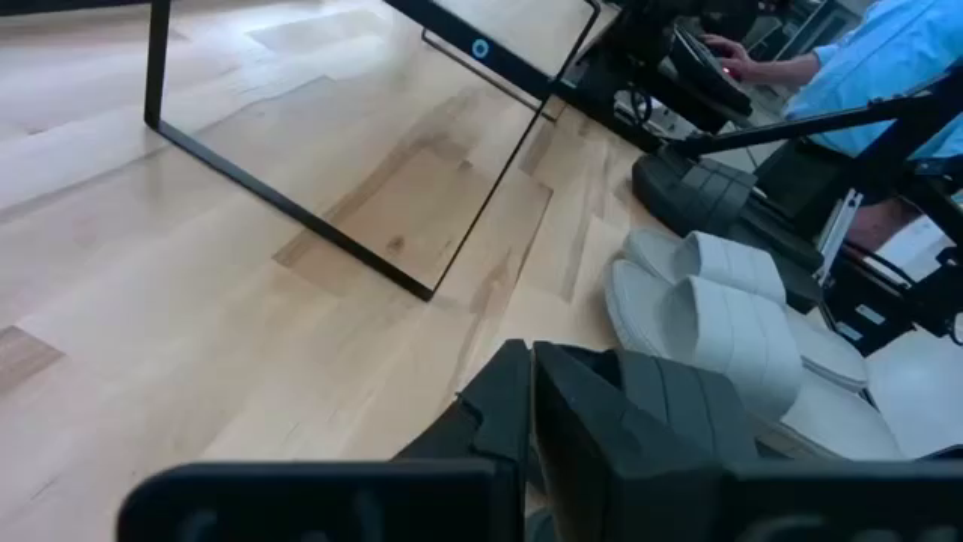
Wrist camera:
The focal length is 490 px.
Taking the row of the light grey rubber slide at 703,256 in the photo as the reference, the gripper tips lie below it.
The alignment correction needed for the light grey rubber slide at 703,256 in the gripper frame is 17.5 cm right and 7.1 cm down.
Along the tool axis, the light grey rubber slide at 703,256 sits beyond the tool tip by 30.0 cm.
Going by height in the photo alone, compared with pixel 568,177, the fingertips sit lower.
